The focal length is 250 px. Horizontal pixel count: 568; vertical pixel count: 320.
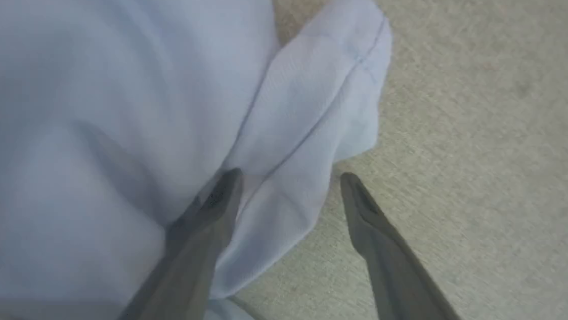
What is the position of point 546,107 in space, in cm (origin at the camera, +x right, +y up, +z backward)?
(13.9, 2.8, -12.7)

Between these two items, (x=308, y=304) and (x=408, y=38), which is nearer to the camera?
(x=408, y=38)

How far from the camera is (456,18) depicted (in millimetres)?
111

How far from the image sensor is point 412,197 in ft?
0.414

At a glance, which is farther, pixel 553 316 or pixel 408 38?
pixel 553 316

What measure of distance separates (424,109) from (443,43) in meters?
0.031

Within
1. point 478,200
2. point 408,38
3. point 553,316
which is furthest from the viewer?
point 553,316

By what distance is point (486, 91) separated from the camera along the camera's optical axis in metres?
0.120

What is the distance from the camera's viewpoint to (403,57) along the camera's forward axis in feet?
0.365

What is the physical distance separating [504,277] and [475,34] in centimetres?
14.0

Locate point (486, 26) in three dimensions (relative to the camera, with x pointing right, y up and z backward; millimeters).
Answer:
(96, 63, -114)

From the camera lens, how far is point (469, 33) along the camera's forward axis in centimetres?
11.3

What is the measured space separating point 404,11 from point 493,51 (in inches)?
2.00

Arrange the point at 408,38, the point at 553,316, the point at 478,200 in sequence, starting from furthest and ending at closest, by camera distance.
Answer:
the point at 553,316 → the point at 478,200 → the point at 408,38

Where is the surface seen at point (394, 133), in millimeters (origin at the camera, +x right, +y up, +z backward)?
(53, 12, -118)

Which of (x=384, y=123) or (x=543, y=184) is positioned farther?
(x=543, y=184)

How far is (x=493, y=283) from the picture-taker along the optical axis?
147 millimetres

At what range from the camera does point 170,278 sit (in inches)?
2.44

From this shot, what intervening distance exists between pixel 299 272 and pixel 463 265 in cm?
9.3

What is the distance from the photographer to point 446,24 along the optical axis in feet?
0.364

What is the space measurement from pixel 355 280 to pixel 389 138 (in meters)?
0.076

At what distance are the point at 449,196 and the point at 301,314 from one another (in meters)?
0.100

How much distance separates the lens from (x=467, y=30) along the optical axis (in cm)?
11.3
